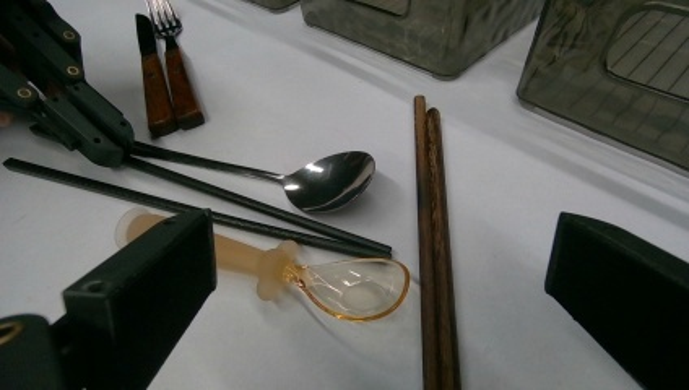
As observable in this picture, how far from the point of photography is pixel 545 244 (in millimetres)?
144

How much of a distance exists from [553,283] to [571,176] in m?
0.097

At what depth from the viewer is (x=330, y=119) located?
0.209 meters

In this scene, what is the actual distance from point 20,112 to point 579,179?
0.892 ft

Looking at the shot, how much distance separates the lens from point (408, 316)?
0.132 m

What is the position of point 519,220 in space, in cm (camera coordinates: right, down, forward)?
(7.6, 1.1, 15.3)

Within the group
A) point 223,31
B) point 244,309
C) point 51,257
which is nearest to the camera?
point 244,309

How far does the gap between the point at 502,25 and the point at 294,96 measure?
0.142 m

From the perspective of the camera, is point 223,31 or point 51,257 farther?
point 223,31

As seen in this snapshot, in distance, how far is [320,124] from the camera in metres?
0.208

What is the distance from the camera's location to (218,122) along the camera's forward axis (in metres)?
0.221

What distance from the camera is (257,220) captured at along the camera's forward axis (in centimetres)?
16.9

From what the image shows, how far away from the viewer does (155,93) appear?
234 mm

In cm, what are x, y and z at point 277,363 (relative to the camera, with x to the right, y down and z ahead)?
(-2.4, 6.0, 12.6)

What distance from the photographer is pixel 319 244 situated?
0.154 m

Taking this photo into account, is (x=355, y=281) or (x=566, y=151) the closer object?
(x=355, y=281)

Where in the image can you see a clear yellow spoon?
[342,285]

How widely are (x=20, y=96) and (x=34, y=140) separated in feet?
0.264
